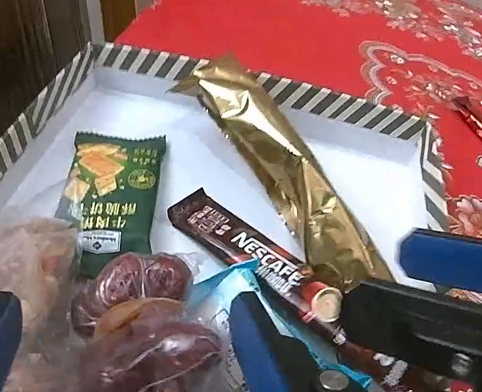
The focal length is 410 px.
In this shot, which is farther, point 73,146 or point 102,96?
point 102,96

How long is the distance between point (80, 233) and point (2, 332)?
92 mm

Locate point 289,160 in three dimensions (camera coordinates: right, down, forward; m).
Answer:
(0.022, -0.016, 0.183)

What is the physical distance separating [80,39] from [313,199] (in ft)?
1.992

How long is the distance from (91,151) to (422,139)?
0.649ft

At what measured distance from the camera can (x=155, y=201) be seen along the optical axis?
19.8 centimetres

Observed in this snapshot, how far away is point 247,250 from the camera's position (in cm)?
18.3

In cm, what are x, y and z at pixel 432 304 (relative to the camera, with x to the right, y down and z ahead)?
(4.9, 2.6, 9.1)

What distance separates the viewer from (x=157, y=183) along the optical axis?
0.670ft

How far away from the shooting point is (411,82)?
1.109 ft

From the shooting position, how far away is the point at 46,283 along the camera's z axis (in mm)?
130

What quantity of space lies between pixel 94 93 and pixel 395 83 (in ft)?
0.817

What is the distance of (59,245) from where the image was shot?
14.4cm

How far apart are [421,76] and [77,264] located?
13.50 inches

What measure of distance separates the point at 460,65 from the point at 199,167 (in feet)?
1.137

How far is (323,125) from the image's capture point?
0.804 ft

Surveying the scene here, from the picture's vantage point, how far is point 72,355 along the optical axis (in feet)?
0.389

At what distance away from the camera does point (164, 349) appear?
10.8 centimetres

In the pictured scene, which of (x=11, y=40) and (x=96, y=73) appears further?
(x=11, y=40)

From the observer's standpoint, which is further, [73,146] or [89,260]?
[73,146]

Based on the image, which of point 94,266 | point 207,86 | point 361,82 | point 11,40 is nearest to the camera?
point 94,266

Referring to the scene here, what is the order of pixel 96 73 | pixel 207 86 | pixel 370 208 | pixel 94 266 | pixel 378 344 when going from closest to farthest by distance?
1. pixel 378 344
2. pixel 94 266
3. pixel 207 86
4. pixel 370 208
5. pixel 96 73

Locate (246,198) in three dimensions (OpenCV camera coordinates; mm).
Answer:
(3, 1, 217)
